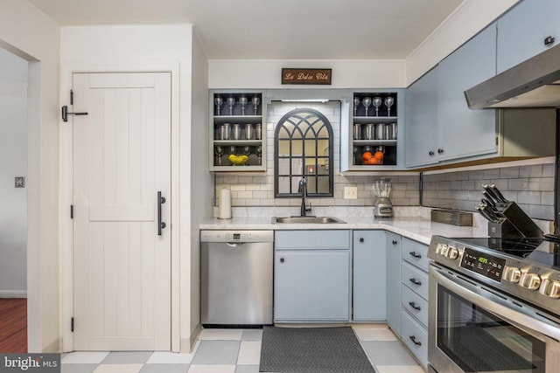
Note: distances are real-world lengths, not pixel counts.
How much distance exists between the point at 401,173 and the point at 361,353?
5.61ft

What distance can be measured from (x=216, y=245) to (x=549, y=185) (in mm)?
2234

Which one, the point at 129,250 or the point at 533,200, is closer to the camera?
the point at 533,200

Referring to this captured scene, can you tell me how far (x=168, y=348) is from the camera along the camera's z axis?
2.19 m

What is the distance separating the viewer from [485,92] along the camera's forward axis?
1454mm

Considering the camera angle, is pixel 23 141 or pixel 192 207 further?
pixel 23 141

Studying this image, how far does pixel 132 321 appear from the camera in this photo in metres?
2.20

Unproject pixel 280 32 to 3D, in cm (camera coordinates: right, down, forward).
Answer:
(0, -120, 234)

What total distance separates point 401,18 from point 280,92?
3.67ft

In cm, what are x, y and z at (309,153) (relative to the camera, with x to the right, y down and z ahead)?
(30, -34, 310)

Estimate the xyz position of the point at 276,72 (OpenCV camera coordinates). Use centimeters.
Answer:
(-3, -107, 282)

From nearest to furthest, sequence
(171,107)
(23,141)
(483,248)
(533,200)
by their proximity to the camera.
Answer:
(483,248), (533,200), (171,107), (23,141)

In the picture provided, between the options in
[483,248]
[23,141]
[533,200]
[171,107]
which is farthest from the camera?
[23,141]

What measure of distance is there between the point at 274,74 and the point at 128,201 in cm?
168

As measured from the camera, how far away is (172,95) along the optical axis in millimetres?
2176

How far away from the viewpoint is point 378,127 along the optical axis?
113 inches

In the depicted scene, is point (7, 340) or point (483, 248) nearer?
point (483, 248)

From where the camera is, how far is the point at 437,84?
7.25ft

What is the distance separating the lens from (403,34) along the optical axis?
2.39m

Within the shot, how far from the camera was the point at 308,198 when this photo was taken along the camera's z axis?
3090 millimetres

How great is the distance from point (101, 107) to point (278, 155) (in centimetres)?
159

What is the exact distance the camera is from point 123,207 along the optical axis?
7.17 feet

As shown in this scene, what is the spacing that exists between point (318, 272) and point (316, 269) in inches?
1.0
